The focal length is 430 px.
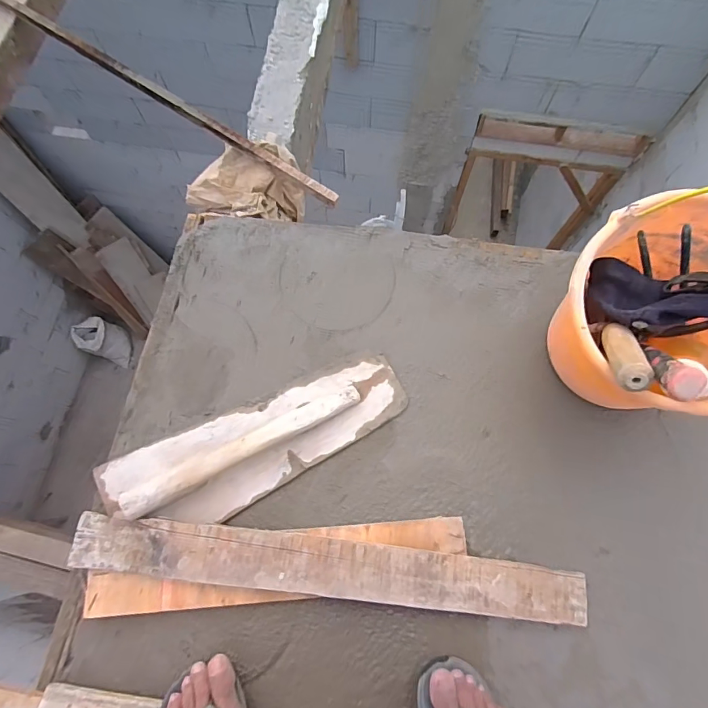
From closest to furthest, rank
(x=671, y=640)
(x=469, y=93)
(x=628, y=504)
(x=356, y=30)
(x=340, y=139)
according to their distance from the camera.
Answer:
(x=671, y=640) < (x=628, y=504) < (x=356, y=30) < (x=469, y=93) < (x=340, y=139)

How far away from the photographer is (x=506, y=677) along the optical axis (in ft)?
1.845

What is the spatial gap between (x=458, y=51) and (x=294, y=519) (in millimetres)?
2044

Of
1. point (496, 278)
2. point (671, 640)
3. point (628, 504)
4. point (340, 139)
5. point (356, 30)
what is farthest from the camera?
point (340, 139)

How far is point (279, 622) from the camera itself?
603 millimetres

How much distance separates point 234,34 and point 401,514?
2.258 metres

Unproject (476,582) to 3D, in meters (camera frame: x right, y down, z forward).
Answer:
(0.170, 0.317, 0.594)

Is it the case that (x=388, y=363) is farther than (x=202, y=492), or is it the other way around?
(x=388, y=363)

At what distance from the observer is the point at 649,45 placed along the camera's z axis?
5.514 ft

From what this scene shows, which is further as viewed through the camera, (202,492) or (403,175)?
(403,175)

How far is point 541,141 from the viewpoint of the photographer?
2.246 m

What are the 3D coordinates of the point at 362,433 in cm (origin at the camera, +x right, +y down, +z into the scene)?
(1.4, 12.6, 68.0)

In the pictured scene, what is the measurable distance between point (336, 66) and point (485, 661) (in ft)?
7.503

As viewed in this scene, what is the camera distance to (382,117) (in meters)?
2.276

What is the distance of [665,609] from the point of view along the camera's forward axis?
1.885 ft

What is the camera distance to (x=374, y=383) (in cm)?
70.1

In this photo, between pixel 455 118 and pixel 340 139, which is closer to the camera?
pixel 455 118

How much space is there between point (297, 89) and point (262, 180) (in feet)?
0.881

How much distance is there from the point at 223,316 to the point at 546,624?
67.6 cm

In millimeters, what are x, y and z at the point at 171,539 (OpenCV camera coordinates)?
(-255, 259, 597)

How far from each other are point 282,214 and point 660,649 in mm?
975

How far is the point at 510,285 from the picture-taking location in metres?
0.759

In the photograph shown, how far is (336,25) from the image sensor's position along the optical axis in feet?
4.172
